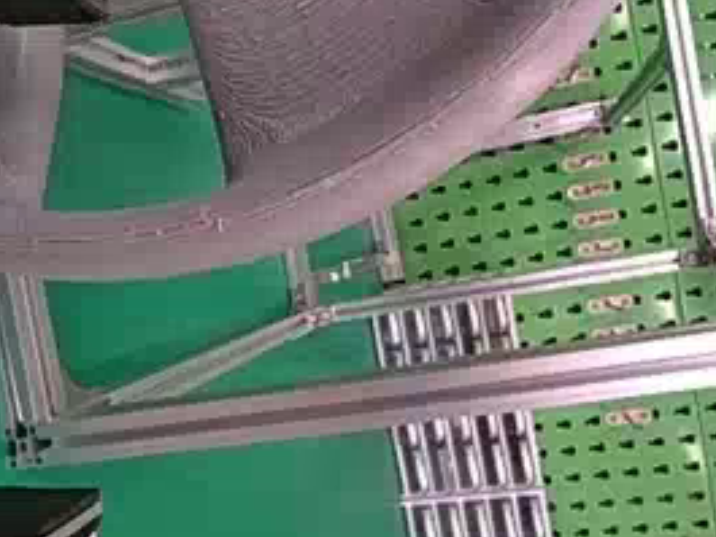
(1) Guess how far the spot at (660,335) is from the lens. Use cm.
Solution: 21
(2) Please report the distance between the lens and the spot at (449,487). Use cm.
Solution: 92
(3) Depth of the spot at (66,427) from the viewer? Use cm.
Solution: 28
